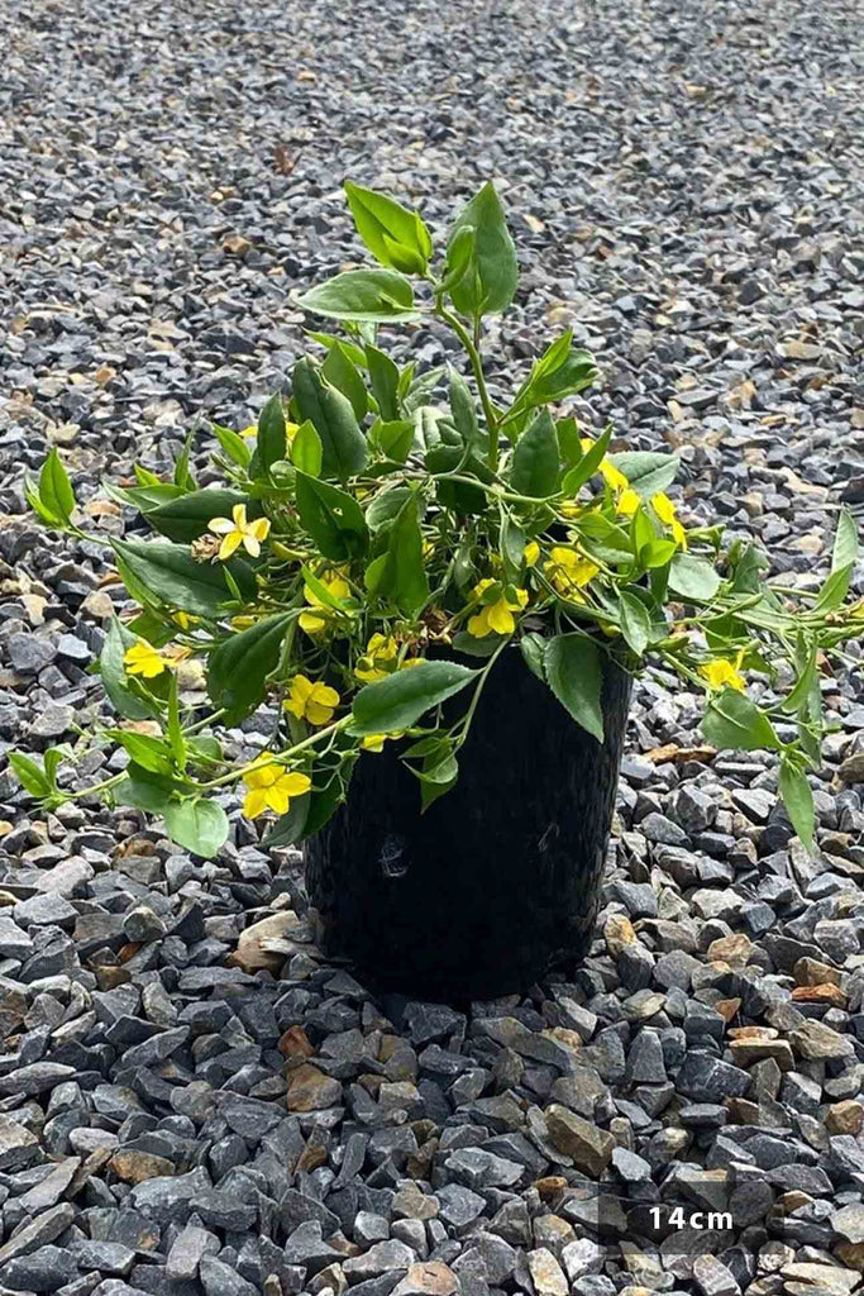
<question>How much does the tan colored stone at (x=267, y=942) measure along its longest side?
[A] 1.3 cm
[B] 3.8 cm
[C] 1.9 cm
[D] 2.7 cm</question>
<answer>B</answer>
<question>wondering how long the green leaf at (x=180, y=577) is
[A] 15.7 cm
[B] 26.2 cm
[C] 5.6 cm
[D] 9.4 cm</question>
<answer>C</answer>
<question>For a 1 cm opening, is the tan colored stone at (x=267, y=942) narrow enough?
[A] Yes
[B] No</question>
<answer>B</answer>
